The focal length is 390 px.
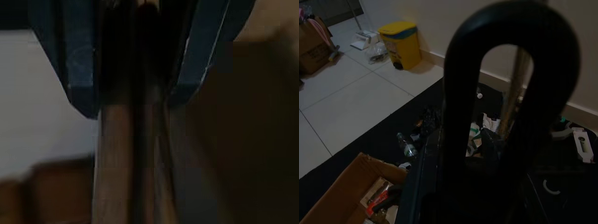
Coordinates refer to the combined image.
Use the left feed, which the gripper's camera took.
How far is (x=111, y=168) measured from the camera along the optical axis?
7.2 cm

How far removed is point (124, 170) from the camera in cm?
7.1

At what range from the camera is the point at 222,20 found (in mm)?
74

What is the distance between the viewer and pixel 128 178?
0.070m

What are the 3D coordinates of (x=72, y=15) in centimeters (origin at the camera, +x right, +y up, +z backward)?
(-1.4, 1.7, -7.1)

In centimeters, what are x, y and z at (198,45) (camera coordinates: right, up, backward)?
(0.9, 1.2, -7.7)

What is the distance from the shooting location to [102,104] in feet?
0.265

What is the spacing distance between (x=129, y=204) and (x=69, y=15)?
0.115 ft

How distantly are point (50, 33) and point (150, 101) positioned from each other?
0.023 m

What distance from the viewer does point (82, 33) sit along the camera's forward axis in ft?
0.242

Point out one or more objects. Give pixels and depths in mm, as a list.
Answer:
- shiny metal broom handle (134, 212): 68 mm

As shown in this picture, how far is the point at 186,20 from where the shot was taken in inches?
2.88

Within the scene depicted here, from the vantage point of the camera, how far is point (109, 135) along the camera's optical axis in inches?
2.96
